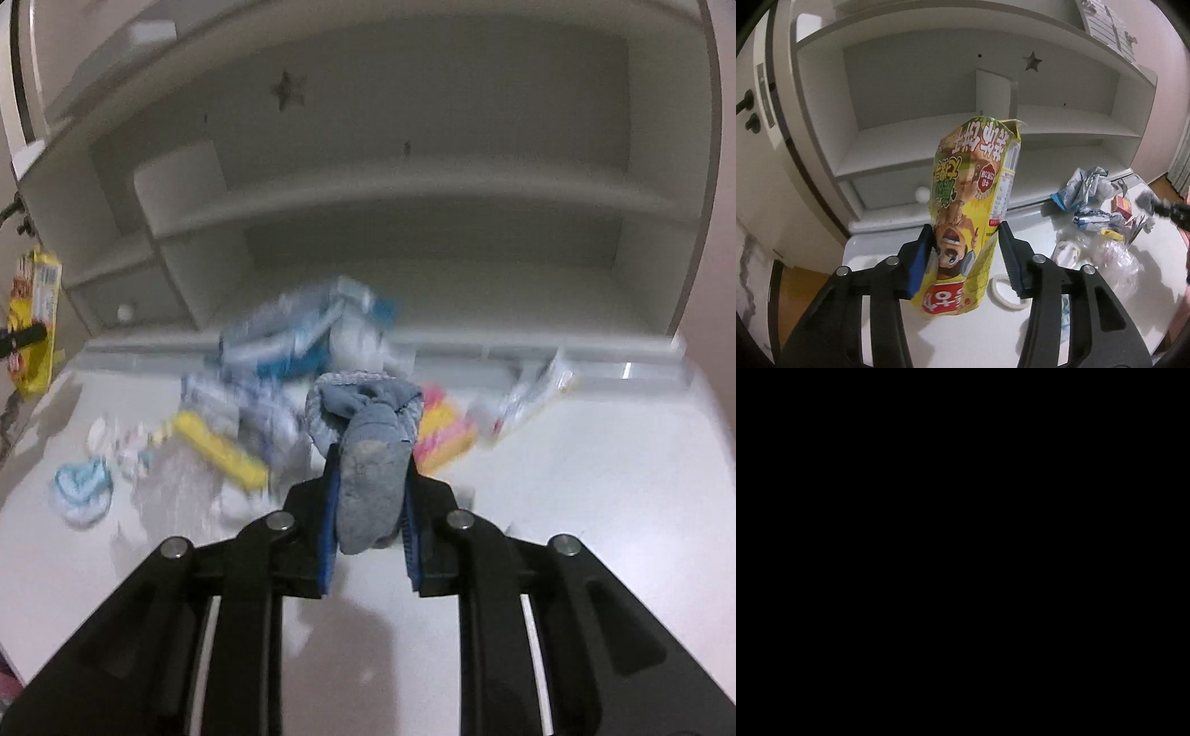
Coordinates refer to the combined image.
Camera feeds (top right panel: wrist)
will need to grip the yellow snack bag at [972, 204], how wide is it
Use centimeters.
Maybe 4.6 centimeters.
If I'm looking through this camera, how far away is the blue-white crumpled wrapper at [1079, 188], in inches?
The depth is 9.8 inches.
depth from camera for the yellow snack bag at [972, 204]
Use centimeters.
It's 9.6 centimeters away.
